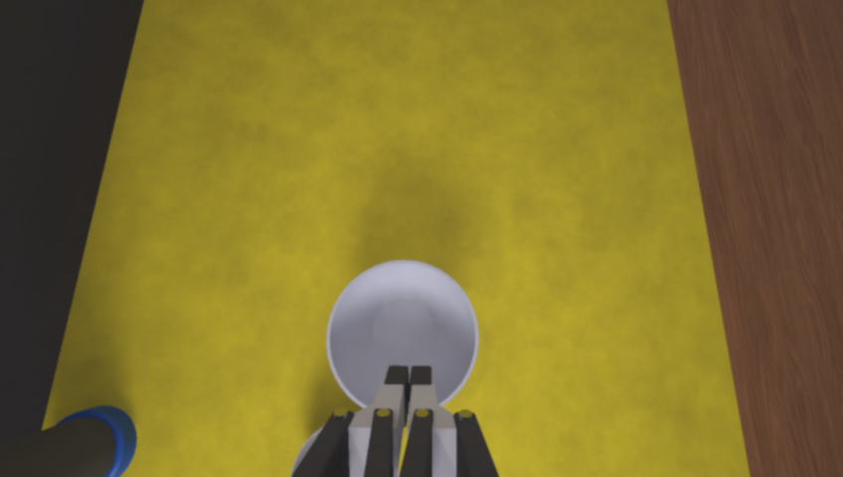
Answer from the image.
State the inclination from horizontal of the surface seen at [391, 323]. 0°.
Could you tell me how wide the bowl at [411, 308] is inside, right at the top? 0.155 m.
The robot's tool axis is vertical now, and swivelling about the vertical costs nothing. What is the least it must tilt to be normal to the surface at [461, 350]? 66°.
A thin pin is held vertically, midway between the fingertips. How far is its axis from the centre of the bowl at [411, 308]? 0.005 m.
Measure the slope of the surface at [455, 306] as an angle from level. 64°.
